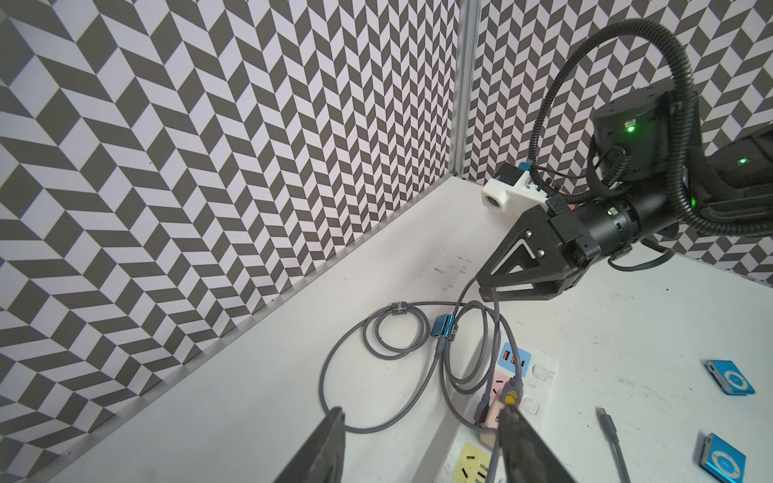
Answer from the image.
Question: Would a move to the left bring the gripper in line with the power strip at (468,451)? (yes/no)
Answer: No.

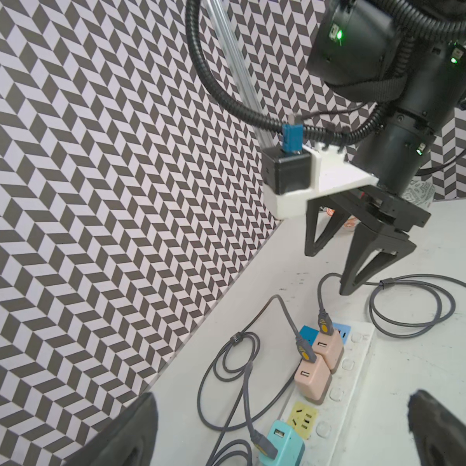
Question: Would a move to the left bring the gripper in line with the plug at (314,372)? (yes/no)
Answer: No.

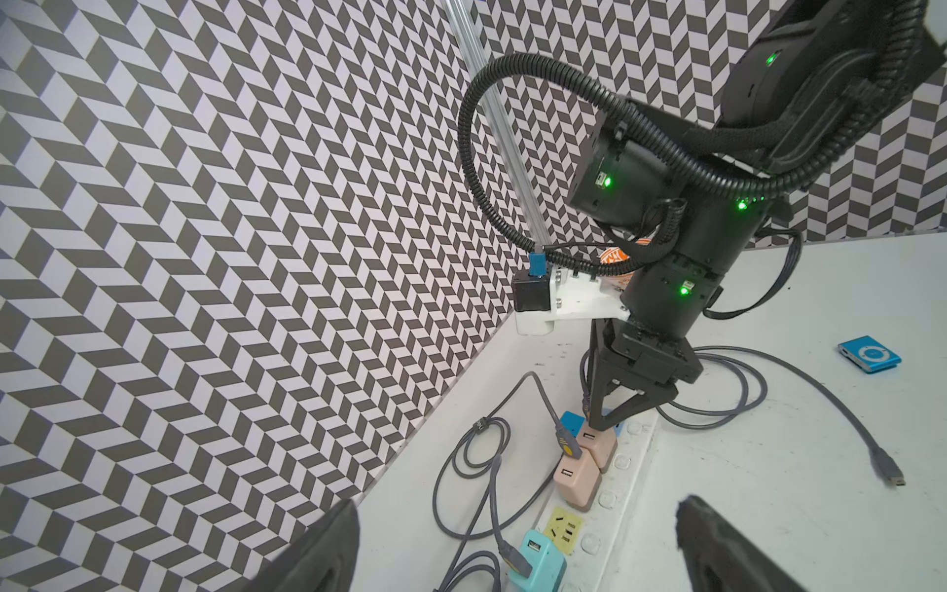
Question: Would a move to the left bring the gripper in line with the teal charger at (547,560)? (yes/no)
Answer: No.

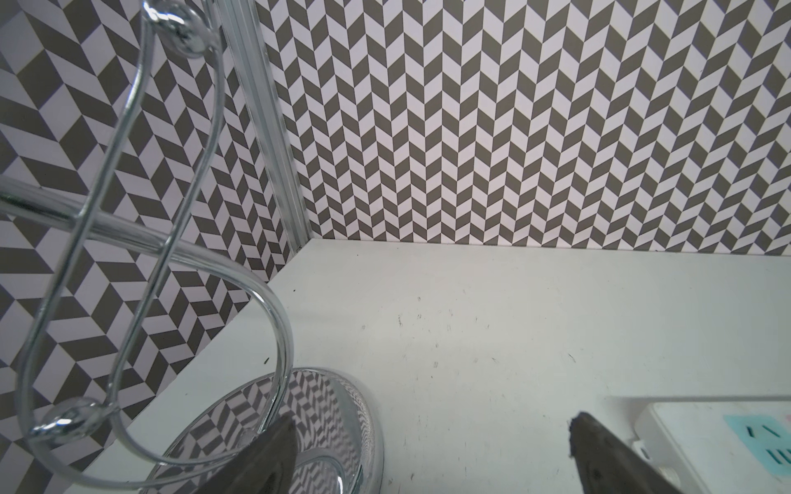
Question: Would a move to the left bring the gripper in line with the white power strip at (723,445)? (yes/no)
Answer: No.

